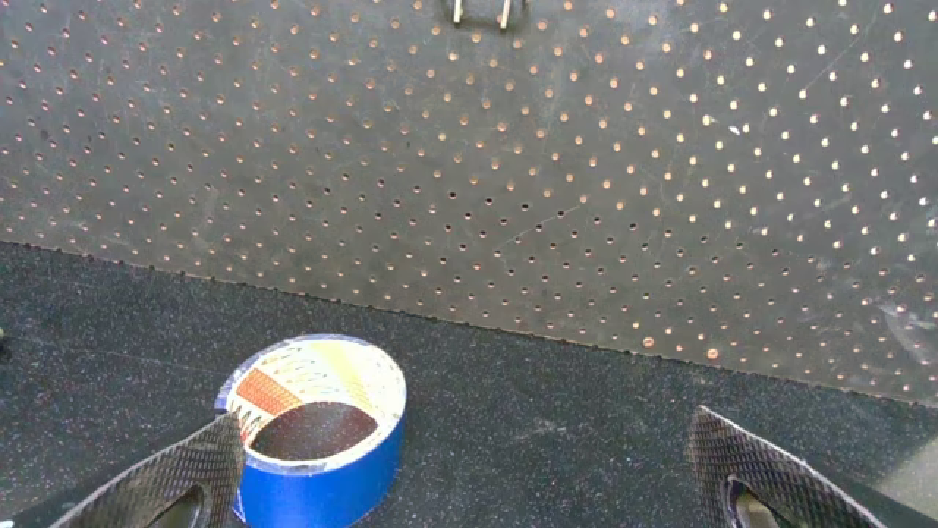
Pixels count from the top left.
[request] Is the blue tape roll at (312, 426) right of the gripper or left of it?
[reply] left
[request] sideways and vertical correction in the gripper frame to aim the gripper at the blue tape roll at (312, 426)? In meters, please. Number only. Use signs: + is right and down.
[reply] (-0.09, 0.14)
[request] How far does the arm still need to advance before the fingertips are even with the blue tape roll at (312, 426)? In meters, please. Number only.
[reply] 0.13
